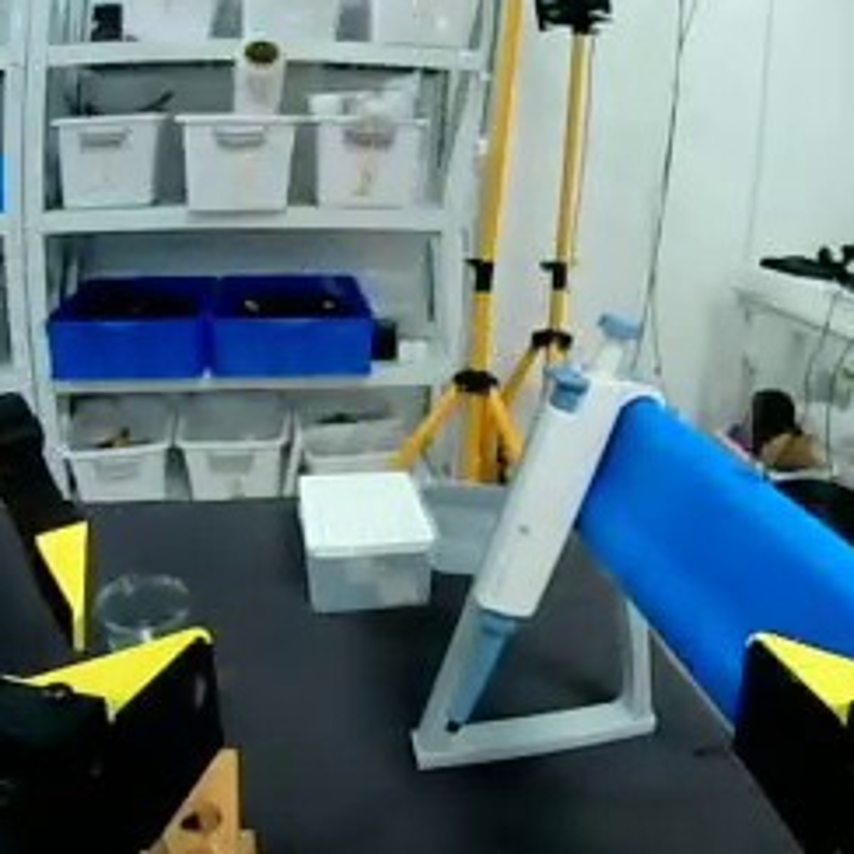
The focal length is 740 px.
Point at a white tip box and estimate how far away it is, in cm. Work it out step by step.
Location: (372, 537)
Endpoints: (305, 546), (434, 534)
Apparent span = sqrt((434 - 305)^2 + (546 - 534)^2) = 130 px
Physical span ≈ 10.4 cm
Distance from the camera = focal length * physical span / apparent span = 740 * 10.4 / 130 = 59.2 cm
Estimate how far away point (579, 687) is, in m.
0.511
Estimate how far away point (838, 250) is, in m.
2.891
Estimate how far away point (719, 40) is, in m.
2.456
